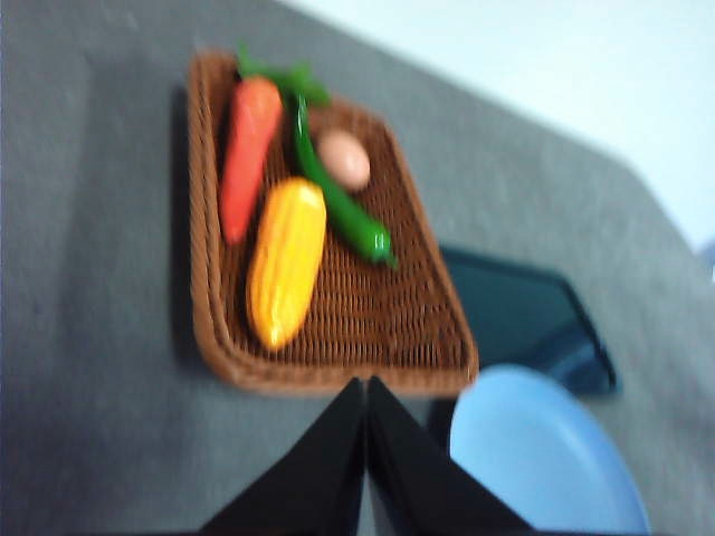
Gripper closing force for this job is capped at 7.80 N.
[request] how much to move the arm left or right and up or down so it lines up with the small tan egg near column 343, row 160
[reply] Left by 2.1 cm; up by 0.4 cm
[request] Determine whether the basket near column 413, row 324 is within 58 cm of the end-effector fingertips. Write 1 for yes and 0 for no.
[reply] 1
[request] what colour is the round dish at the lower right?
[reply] Light blue
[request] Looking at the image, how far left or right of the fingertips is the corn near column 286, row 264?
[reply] Left by 5.2 cm
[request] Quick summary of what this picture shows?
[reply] A gripper's view of a tabletop with a basket of play food, next to a round dish and a dark flat object.
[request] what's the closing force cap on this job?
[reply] The closing force is capped at 7.80 N.
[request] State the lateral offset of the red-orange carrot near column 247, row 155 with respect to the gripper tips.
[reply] Left by 8.8 cm
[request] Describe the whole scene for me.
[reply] A brown woven basket sits on a dark grey surface, holding a few toy-like vegetables and an egg-shaped item. A dark flat tray-like object and a light blue round dish are to its right. Black gripper fingers poke in from the bottom edge.
